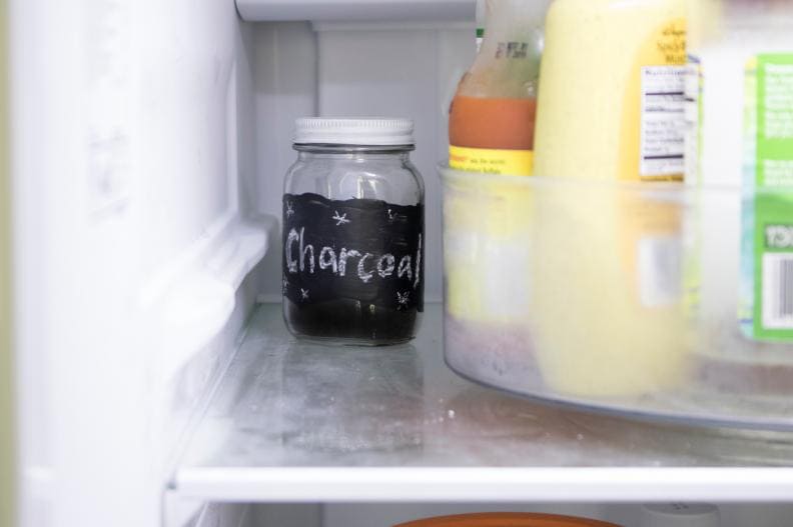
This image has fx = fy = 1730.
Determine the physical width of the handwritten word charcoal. 8.3 cm
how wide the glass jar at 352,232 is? 8.2 cm
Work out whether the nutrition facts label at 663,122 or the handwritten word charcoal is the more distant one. the handwritten word charcoal
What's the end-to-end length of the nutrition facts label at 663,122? 5.4 cm
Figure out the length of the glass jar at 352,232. 13.3 cm
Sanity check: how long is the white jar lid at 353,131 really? 7.0 cm
